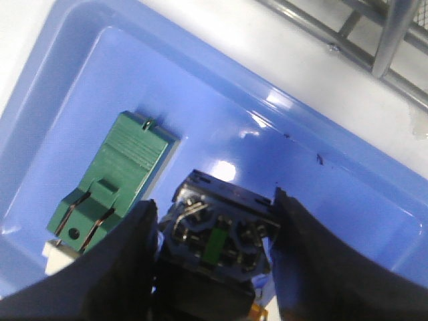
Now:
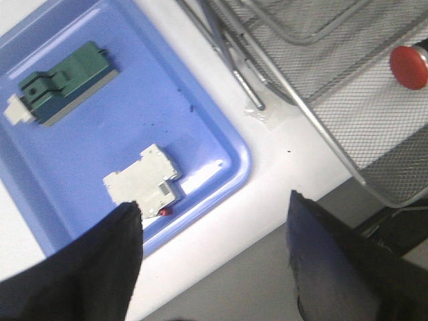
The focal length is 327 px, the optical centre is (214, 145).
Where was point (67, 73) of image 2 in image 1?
[109, 181]
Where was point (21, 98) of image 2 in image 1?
[59, 245]
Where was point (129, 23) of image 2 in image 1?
[163, 54]
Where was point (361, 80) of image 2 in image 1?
out of view
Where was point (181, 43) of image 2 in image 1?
[260, 55]
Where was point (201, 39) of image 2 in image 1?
[292, 35]
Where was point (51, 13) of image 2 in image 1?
[39, 89]
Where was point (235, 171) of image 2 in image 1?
out of view
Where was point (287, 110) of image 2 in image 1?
out of view
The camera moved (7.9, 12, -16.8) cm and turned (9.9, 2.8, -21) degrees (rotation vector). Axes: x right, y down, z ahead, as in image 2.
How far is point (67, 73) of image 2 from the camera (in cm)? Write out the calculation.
Match in image 1: (109, 181)
Lens distortion: small
Corrected for the turn = (109, 181) rotated by (-9.9, -2.8, 21) degrees = (72, 194)
Disparity in y = 194 - 73 = 121 px
Pixels from centre = 194 - 145 = 49 px
Depth = (focal length · move down - pixels from centre · move ahead) / disparity = (327 · 12 - 49 · (-16.8)) / 121 = (3924 - (-823.2)) / 121 = 4747.2 / 121 = 39.2 cm
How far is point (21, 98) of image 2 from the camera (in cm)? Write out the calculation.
Match in image 1: (59, 245)
Lens distortion: small
Corrected for the turn = (59, 245) rotated by (-9.9, -2.8, 21) degrees = (-9, 240)
Disparity in y = 240 - 98 = 142 px
Pixels from centre = 240 - 145 = 95 px
Depth = (focal length · move down - pixels from centre · move ahead) / disparity = (327 · 12 - 95 · (-16.8)) / 142 = (3924 - (-1596)) / 142 = 5520 / 142 = 38.9 cm
